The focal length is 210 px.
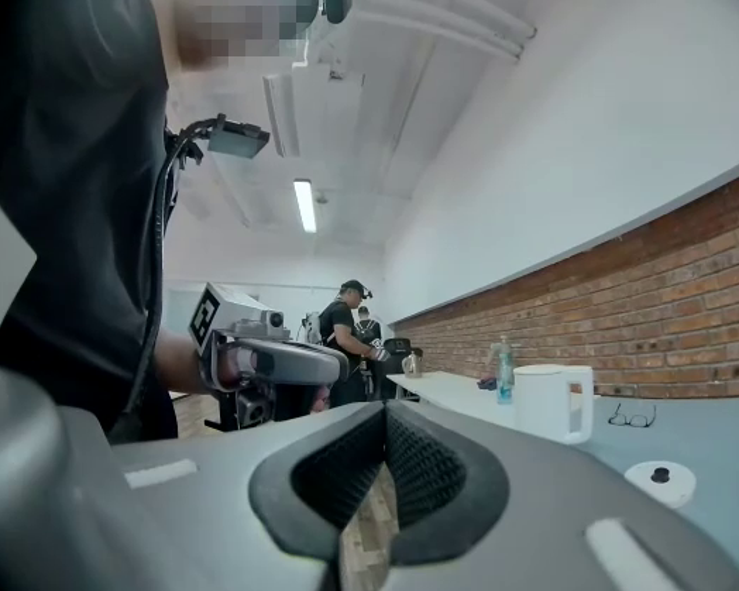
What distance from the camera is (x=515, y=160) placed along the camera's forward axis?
3.204 feet

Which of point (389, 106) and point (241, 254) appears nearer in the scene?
point (389, 106)

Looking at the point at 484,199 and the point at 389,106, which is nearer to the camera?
the point at 484,199

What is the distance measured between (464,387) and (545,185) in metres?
1.26

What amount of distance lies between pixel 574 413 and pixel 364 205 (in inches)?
133.27

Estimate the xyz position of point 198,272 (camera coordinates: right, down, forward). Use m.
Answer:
(-3.483, -0.462, 3.737)

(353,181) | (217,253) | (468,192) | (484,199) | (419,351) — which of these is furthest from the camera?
(217,253)

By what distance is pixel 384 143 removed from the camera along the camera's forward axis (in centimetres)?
206.7

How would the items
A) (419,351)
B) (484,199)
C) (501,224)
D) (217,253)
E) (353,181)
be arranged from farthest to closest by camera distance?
(217,253)
(353,181)
(419,351)
(484,199)
(501,224)

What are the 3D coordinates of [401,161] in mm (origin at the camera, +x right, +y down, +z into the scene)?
(352, -1594, 2268)

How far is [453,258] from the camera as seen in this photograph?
1.73m

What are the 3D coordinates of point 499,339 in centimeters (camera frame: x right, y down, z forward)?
(88.6, 30.0, 127.7)

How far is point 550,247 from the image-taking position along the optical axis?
79.9 centimetres

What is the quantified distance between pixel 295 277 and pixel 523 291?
3817mm

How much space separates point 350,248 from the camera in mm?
4358

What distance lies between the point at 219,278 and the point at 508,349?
15.475ft

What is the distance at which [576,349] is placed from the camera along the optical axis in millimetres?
731

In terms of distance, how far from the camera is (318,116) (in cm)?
140.1

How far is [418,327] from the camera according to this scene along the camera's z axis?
2801 mm

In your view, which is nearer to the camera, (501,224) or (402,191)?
(501,224)

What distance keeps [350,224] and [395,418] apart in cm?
397.5

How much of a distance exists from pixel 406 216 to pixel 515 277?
226.8 centimetres

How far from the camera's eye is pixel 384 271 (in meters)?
4.35
